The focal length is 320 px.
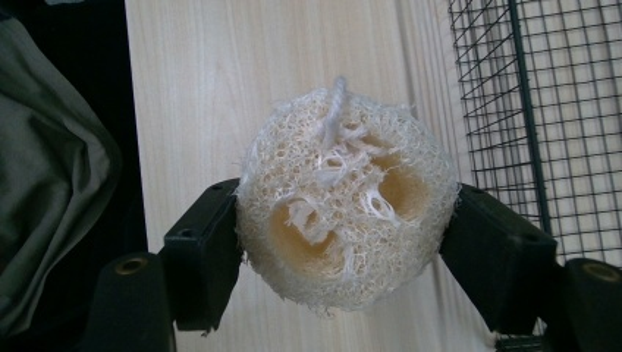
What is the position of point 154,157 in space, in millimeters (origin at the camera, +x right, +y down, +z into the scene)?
(-119, -14, 244)

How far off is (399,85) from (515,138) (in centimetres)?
9.1

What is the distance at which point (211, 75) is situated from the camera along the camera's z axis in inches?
9.63

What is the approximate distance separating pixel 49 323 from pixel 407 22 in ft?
1.453

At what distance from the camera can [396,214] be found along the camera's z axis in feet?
0.237

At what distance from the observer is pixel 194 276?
0.217 feet

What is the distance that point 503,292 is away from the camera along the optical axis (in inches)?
2.62

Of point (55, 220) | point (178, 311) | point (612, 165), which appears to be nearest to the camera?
point (178, 311)

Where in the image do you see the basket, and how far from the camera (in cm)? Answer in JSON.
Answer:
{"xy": [542, 110], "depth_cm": 22.7}

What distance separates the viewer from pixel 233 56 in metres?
0.244

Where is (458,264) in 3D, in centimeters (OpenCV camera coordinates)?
(3.8, 2.3, 8.2)

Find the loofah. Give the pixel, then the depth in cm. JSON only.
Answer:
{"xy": [345, 201], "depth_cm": 7.1}

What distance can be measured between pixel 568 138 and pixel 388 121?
229mm

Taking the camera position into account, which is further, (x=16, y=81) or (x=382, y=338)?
(x=16, y=81)

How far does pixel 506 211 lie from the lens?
0.242 feet

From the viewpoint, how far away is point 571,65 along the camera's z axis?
226 mm

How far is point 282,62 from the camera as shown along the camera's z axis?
0.242m

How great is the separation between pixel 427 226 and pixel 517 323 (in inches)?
1.07

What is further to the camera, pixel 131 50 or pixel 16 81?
pixel 16 81
